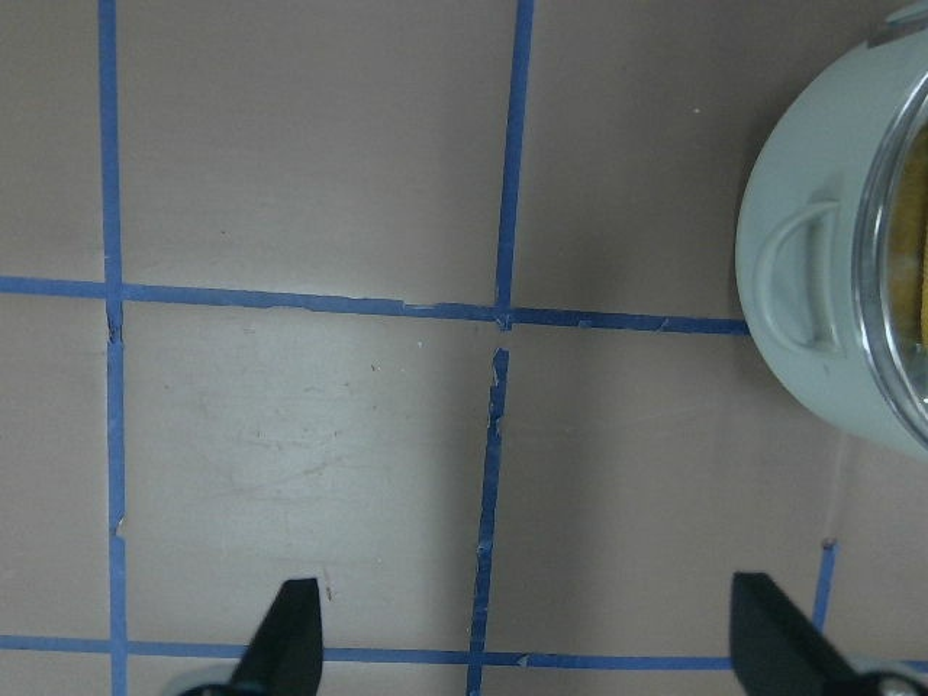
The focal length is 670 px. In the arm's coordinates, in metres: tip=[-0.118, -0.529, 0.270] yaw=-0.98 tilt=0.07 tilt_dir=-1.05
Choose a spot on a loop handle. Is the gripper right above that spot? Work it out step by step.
Loop handle: pixel (812, 277)
Spot straight below the gripper: (462, 390)
Gap right in the image ≈ 0.159 m
Gap up in the image ≈ 0.069 m
Image right, in the arm's axes = (cos(yaw), sin(yaw)) = (cos(-0.98), sin(-0.98)) = (0.557, -0.830)
Image up, in the arm's axes = (-sin(yaw), cos(yaw)) = (0.830, 0.557)
Move = gap right × image right + gap up × image up = 0.159 × (0.557, -0.830) + 0.069 × (0.830, 0.557) = (0.146, -0.094) m
Target = tip + move = (-0.118, -0.529) + (0.146, -0.094) = (0.028, -0.623) m
Length of the move = √(0.146² + (-0.094)²) = 0.174 m
Lined up (within 0.02 m)? 0.174 ≥ 0.02, so no
